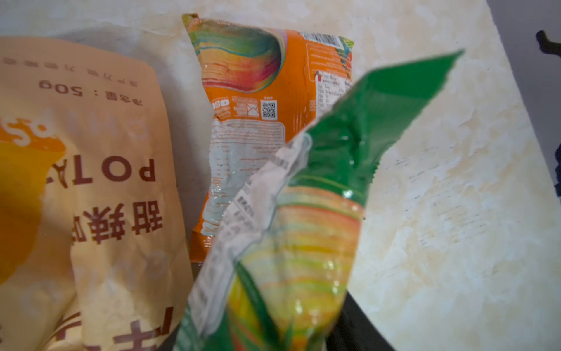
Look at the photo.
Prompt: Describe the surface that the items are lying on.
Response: a pale, marble-like surface

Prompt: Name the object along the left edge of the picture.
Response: a brown snack bag

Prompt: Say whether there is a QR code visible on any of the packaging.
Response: yes

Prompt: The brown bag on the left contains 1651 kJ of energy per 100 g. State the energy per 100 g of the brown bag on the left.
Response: 1651 kJ

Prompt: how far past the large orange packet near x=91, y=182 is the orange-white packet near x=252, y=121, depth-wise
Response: 3.4cm.

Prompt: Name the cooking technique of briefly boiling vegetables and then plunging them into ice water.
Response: blanching

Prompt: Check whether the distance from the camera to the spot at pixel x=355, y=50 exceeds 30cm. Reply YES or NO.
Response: NO.

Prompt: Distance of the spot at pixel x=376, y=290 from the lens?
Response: Around 16.4cm.

